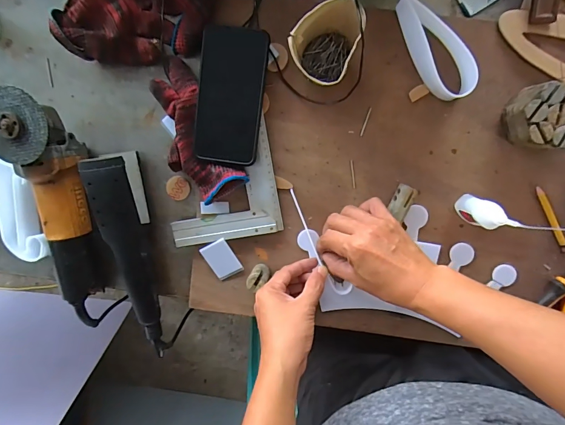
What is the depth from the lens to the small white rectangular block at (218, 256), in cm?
50.0
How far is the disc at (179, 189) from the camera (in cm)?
51.0
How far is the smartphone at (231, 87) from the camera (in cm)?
44.7
